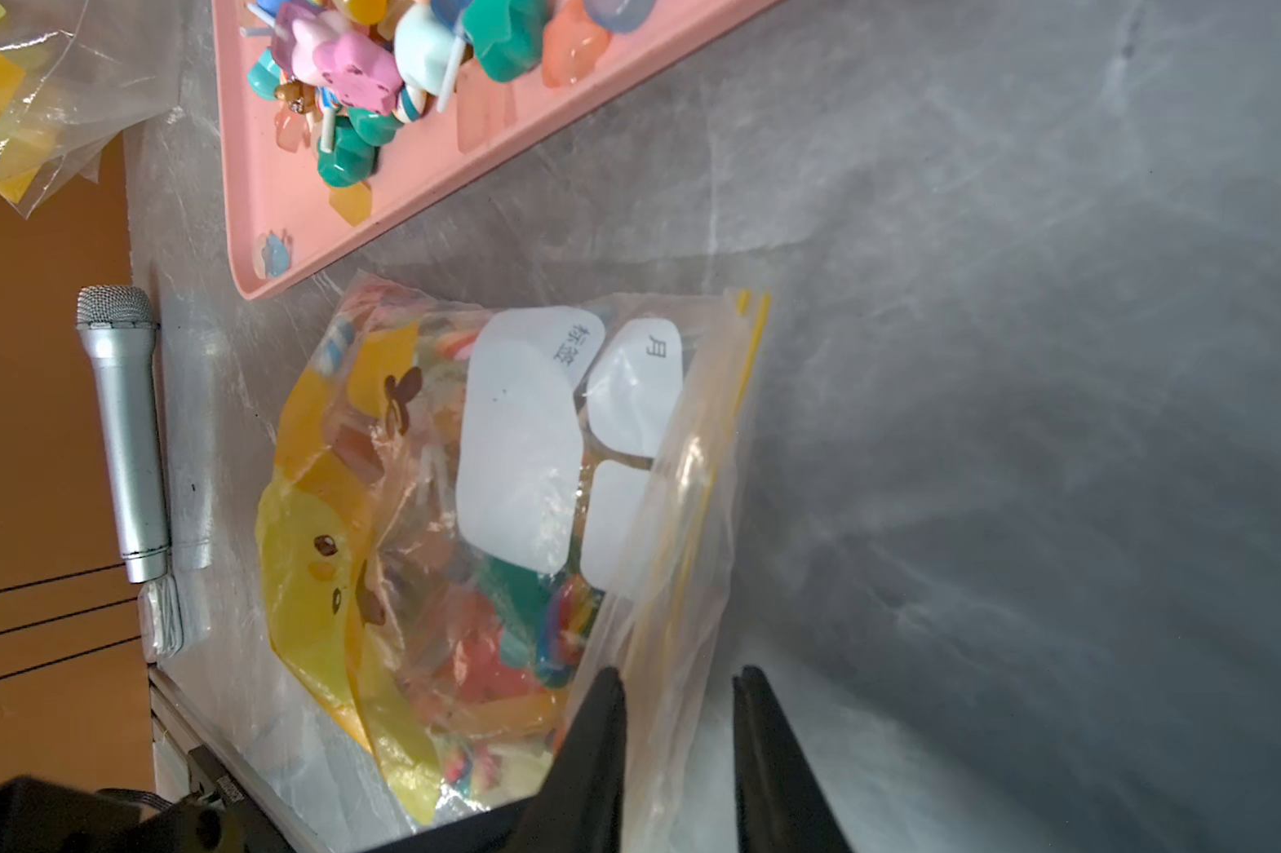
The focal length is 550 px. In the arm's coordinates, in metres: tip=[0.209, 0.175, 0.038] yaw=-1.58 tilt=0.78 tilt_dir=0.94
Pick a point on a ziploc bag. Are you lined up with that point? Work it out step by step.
Ziploc bag: pixel (498, 507)
Where the gripper would land, going straight down: (766, 635)
Offset right in the picture ~ -0.056 m
Offset up in the picture ~ 0.021 m
Picture right, in the arm's axes = (cos(yaw), sin(yaw)) = (cos(-1.58), sin(-1.58)) = (-0.009, -1.000)
Picture up, in the arm's axes = (-sin(yaw), cos(yaw)) = (1.000, -0.009)
Move = offset right * picture right + offset up * picture up = -0.056 * (-0.009, -1.000) + 0.021 * (1.000, -0.009) = (0.022, 0.056) m
Goal = tip + move = (0.209, 0.175) + (0.022, 0.056) = (0.231, 0.231) m
Distance to move = sqrt(0.022**2 + 0.056**2) = 0.060 m
Lined up (within 0.02 m)? 0.060 >= 0.02, so no
